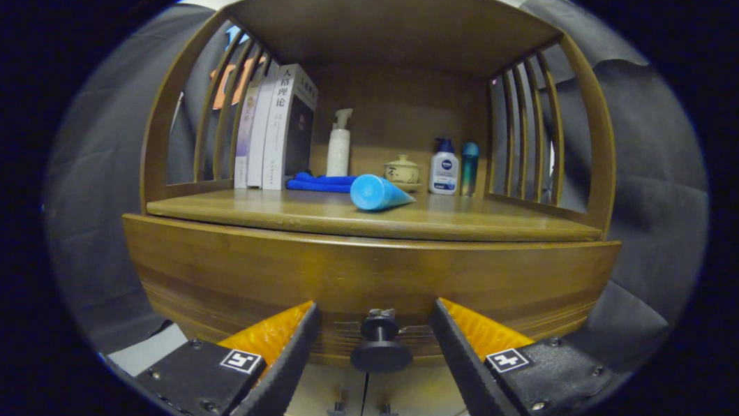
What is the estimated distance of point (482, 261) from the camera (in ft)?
0.44

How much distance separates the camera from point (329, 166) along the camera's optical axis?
0.46 meters

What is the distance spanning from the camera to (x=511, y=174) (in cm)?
38.1

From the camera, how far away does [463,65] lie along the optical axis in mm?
387

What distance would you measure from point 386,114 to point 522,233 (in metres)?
0.43

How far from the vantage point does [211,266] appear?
0.14 metres

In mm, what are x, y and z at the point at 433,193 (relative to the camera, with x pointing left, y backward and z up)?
(-134, -462, 35)

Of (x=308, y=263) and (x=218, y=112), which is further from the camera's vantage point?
(x=218, y=112)

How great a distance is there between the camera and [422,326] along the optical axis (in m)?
0.14

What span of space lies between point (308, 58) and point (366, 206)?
1.639ft

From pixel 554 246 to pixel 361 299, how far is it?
0.16m

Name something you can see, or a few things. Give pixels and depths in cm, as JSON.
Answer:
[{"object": "wooden countertop", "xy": [485, 225], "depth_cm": 15.3}, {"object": "small lidded pot", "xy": [402, 169], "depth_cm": 41.7}, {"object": "teal bottle", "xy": [469, 165], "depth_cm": 46.6}, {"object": "folded blue cloth", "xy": [321, 182], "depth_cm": 36.5}, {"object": "blue tube", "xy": [378, 193], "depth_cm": 18.3}, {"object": "white pump bottle", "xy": [339, 144], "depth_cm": 44.3}]

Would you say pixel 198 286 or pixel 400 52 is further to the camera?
pixel 400 52

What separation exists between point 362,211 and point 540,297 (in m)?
0.19

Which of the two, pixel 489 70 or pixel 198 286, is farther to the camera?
pixel 489 70

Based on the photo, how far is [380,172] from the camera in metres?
0.50

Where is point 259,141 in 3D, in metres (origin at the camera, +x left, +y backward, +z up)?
(0.185, -0.332, 0.130)

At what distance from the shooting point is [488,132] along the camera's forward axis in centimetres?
46.5
